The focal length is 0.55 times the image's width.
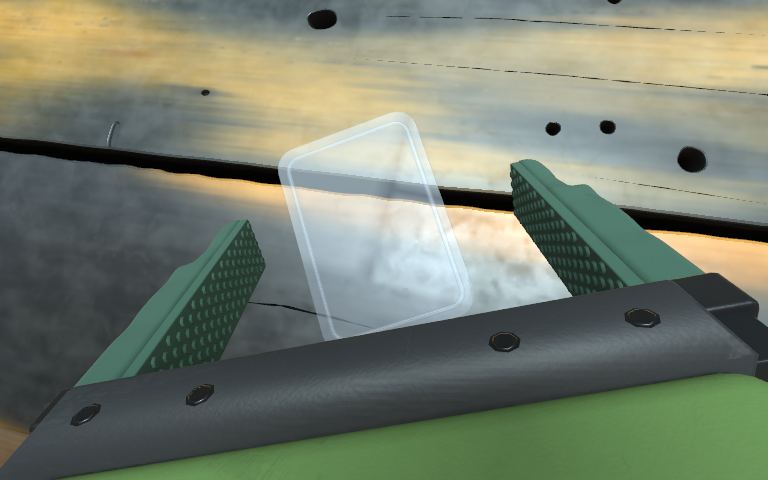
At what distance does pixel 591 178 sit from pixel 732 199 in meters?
0.139

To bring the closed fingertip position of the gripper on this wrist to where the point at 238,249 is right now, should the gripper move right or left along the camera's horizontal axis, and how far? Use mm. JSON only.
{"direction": "left", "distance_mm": 56}

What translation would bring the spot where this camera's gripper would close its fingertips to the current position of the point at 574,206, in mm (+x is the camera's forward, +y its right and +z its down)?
(-59, 56, 0)

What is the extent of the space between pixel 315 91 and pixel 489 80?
21.5 centimetres

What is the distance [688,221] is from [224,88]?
0.579 metres

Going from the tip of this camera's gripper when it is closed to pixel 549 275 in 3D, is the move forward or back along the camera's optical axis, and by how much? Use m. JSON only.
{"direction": "forward", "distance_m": 0.285}

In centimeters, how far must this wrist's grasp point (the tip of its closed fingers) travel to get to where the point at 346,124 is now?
37.8

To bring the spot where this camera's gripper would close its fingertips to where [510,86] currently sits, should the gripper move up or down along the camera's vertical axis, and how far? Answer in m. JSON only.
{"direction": "up", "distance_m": 0.171}

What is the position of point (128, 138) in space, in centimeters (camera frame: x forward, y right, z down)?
(58.4, -34.4, -13.7)

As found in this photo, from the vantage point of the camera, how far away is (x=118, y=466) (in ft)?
0.210

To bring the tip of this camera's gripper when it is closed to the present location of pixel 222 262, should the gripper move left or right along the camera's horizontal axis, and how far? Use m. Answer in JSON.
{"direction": "left", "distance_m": 0.056}

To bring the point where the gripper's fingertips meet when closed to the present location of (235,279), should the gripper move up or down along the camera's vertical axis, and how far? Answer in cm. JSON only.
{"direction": "down", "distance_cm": 2.4}

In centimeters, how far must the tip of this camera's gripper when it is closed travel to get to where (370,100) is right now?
38.7

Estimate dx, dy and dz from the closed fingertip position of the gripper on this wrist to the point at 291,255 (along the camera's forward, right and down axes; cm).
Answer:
(33.6, -11.0, 2.8)

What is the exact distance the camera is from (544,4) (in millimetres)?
519

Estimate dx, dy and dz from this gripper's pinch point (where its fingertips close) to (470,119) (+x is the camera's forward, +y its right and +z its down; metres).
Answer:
(0.326, 0.103, -0.132)

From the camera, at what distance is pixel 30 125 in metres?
0.614

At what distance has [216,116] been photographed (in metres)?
0.568

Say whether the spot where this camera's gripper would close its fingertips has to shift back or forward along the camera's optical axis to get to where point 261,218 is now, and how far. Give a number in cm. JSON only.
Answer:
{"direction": "forward", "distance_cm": 35.0}

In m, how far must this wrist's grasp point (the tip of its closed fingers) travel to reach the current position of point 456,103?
0.376
